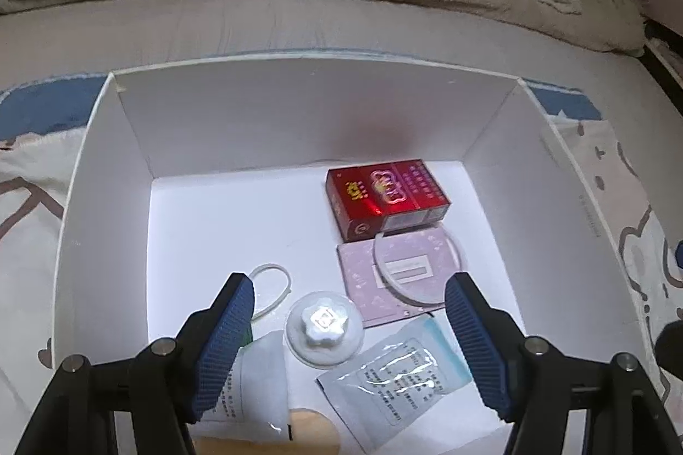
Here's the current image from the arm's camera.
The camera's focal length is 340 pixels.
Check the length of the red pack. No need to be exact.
92 millimeters
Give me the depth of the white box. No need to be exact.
261 millimeters
